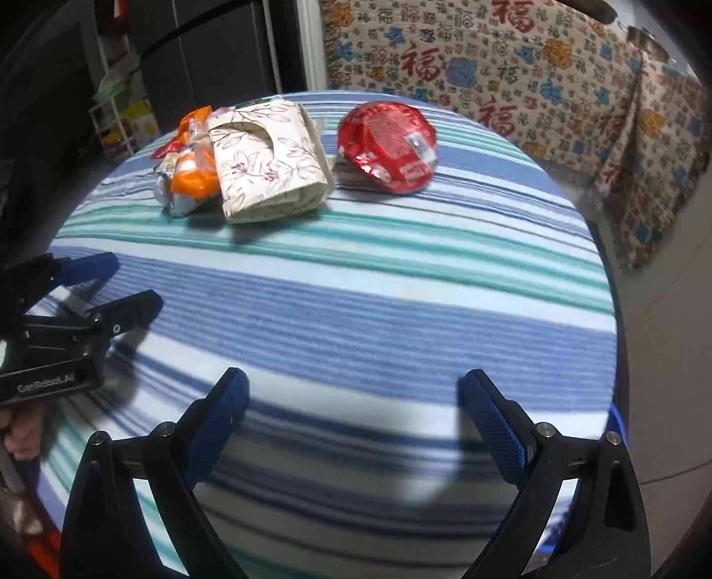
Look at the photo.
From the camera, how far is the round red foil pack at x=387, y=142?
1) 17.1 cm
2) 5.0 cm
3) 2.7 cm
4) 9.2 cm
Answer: 1
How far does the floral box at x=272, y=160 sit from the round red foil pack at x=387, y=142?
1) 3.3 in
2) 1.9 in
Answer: 1
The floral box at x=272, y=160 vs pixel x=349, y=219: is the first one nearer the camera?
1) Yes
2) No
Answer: 1
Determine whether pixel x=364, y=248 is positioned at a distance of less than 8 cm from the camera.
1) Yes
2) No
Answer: 2
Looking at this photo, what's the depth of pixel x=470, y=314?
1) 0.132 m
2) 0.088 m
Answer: 1
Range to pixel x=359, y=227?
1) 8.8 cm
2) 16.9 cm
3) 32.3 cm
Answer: 2
